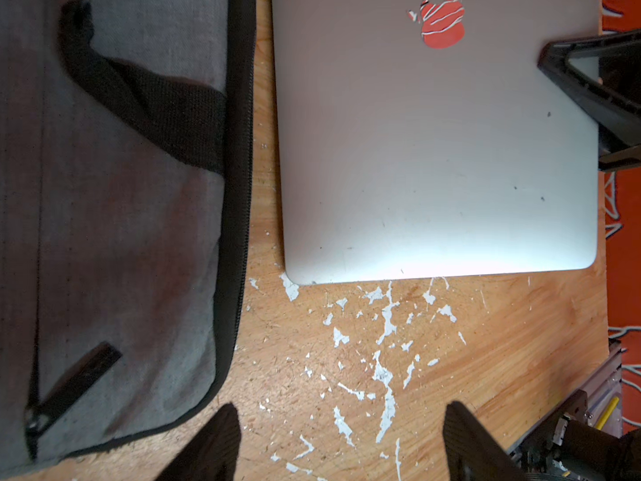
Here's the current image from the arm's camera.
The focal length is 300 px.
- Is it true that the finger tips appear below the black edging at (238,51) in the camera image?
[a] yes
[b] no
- [a] yes
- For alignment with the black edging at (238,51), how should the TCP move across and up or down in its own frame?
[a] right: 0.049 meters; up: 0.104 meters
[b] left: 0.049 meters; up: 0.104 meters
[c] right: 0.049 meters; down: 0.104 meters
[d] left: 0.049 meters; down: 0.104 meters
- [b] left: 0.049 meters; up: 0.104 meters
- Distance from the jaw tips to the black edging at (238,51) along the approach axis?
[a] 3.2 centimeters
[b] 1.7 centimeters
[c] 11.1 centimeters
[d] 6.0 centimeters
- [c] 11.1 centimeters
